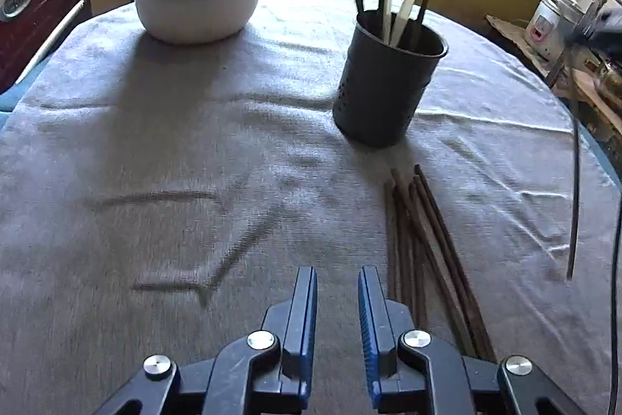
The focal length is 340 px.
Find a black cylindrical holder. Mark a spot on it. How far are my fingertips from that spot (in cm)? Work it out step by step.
Where the fingertips would meet: pixel (333, 277), depth ≈ 13.1 cm
Black cylindrical holder: pixel (384, 80), depth ≈ 24.8 cm
Forward = object depth - fingertip depth = 24.8 - 13.1 = 11.7 cm
Right of the fingertips ≈ 3.9 cm
Down from the fingertips ≈ -12.0 cm
Distance = sqrt(forward^2 + right^2 + down^2) = sqrt(11.7^2 + 3.9^2 + (-12.0)^2) = 17.2 cm
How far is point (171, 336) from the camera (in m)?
0.170
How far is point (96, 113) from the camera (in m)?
0.254
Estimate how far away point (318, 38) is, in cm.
40.8
